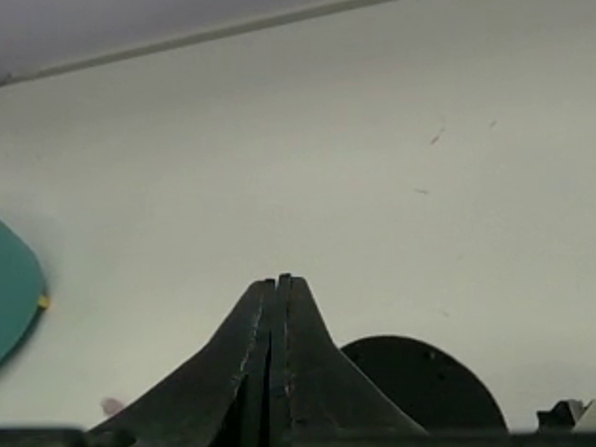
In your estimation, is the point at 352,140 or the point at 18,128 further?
the point at 18,128

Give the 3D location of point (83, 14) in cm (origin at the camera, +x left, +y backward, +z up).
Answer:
(25.5, -88.9, 24.8)

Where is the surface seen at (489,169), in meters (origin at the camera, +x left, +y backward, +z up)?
(-0.138, -0.539, 0.039)

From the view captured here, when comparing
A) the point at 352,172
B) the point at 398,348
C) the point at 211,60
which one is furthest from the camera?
the point at 211,60

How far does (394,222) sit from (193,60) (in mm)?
360

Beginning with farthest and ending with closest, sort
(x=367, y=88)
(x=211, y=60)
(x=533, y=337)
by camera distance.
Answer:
(x=211, y=60)
(x=367, y=88)
(x=533, y=337)

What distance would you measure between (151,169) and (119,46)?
27.6cm

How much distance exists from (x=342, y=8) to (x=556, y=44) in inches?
9.70

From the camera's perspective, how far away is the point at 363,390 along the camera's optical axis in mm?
92

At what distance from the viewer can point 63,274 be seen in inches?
26.55

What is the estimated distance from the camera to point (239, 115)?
70.7 centimetres

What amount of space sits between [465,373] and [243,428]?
15.3 cm

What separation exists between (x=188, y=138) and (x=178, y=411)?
2.132 ft

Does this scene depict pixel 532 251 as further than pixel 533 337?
Yes

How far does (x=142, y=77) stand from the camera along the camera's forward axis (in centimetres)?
82.8

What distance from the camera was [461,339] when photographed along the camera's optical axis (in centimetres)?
46.6

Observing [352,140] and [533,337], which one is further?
[352,140]

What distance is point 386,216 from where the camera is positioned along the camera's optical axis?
0.553 metres

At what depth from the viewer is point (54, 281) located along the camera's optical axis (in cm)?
67.3

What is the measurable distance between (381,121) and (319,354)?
0.528 m

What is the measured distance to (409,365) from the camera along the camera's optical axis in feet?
0.718

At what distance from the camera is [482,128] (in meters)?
0.565

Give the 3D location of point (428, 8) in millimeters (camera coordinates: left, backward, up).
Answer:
(-120, -683, 197)
